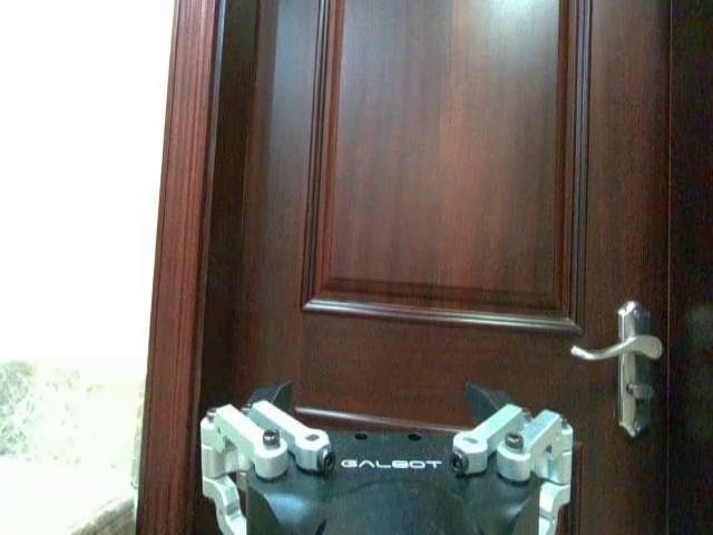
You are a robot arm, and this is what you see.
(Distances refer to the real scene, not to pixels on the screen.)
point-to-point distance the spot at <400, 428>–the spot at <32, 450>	554mm
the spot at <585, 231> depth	559mm
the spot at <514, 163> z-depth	581mm
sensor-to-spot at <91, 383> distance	535mm
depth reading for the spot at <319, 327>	607mm
